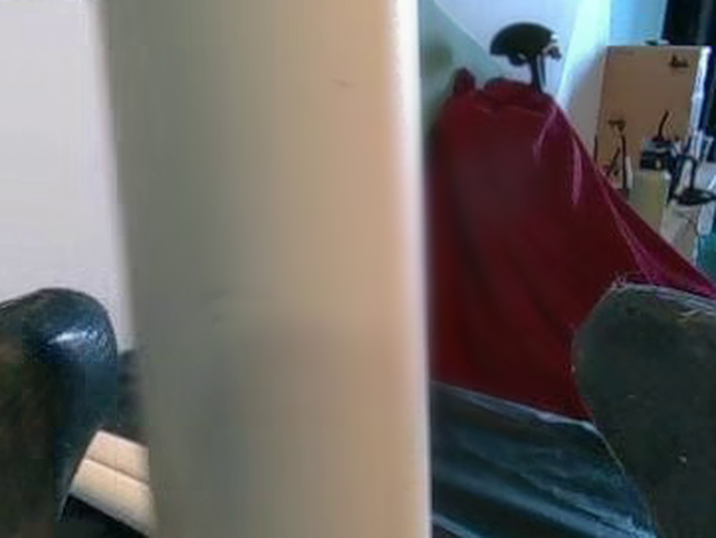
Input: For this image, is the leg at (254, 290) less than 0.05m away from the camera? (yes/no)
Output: No.
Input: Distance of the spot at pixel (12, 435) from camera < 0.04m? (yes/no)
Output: No.
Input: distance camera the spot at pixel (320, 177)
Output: Around 0.072m.
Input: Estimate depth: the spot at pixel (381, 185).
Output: Close to 0.076m.
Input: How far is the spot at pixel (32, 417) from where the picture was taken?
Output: Approximately 0.073m.
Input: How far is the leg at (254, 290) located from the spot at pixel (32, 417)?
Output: The distance is about 0.025m.
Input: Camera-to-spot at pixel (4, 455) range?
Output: The spot at pixel (4, 455) sits about 0.067m away.
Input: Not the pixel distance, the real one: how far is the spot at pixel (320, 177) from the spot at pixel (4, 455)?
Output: That's roughly 0.037m.
